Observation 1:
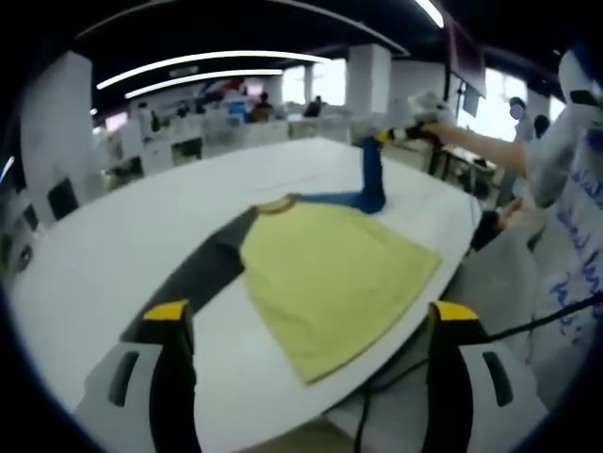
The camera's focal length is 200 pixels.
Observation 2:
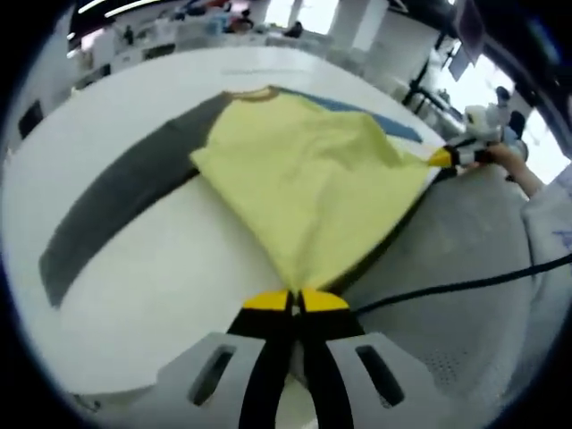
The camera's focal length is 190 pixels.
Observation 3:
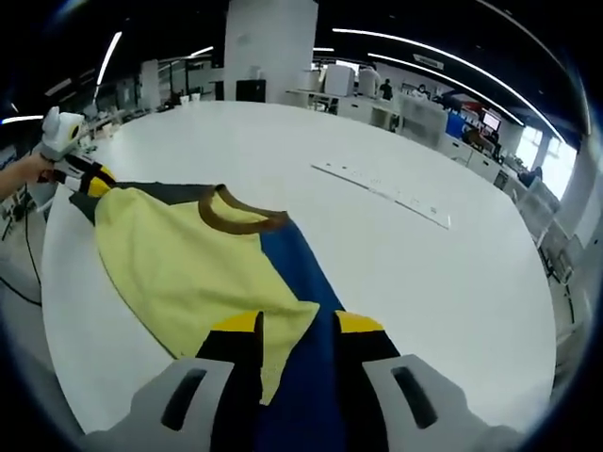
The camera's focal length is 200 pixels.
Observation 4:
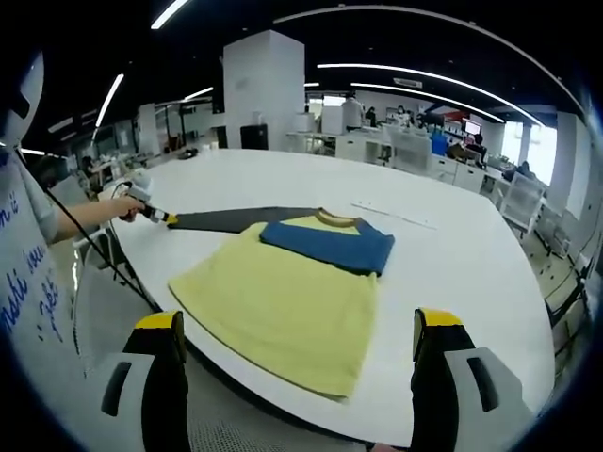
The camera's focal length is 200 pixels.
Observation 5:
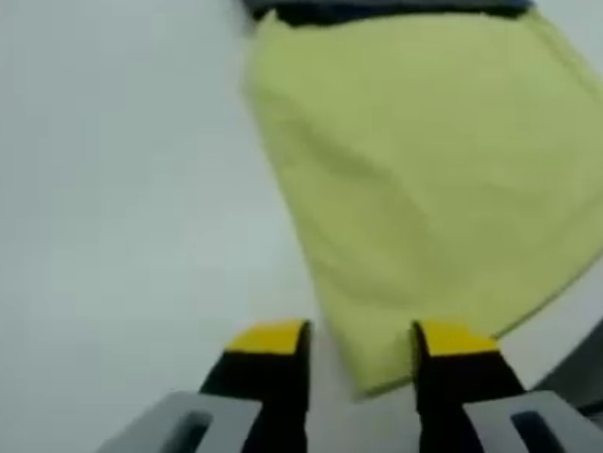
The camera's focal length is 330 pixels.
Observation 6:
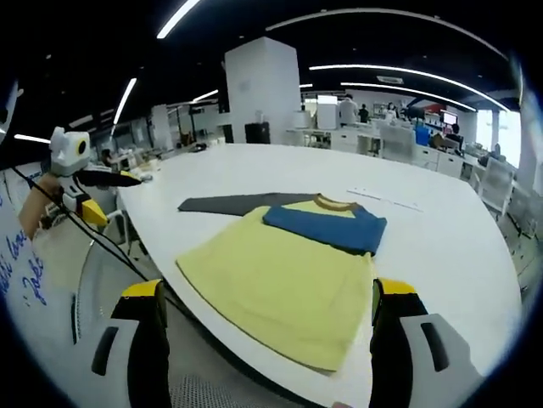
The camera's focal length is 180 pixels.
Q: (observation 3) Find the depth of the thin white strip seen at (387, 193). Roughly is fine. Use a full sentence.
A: The thin white strip seen at (387, 193) is at a depth of 13 inches.
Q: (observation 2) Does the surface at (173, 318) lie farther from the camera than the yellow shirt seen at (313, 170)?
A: no
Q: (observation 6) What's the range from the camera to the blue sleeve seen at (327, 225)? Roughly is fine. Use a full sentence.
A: The distance between the lens and the blue sleeve seen at (327, 225) is 16 inches.
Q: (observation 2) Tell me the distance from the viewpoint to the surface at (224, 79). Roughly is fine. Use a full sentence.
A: Relative to the camera, the surface at (224, 79) sits at a depth of 15 inches.
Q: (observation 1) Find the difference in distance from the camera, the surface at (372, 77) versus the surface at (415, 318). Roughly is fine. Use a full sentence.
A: The depth offset of the surface at (372, 77) relative to the surface at (415, 318) is 121 inches.
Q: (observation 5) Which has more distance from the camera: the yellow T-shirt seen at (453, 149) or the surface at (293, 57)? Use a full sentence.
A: Between the yellow T-shirt seen at (453, 149) and the surface at (293, 57), the one that lies farther from the camera is the surface at (293, 57).
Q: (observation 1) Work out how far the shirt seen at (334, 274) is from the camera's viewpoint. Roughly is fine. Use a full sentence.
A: The shirt seen at (334, 274) lies at roughly 14 inches from the camera.
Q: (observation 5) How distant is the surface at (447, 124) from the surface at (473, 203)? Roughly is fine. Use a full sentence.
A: A string stretched from the surface at (473, 203) to the surface at (447, 124) would measure 2 inches.
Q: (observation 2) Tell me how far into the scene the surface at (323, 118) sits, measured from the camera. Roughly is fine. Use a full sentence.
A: The surface at (323, 118) appears at a camera distance of 12 inches.
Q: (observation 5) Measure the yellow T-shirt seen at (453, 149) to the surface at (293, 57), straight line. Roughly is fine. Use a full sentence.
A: A straight line from the yellow T-shirt seen at (453, 149) to the surface at (293, 57) would be 5 inches long.
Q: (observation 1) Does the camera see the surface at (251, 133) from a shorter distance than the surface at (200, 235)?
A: no
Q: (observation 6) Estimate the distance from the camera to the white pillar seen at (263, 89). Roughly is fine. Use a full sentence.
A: Looking through the camera, the white pillar seen at (263, 89) is about 102 inches away.
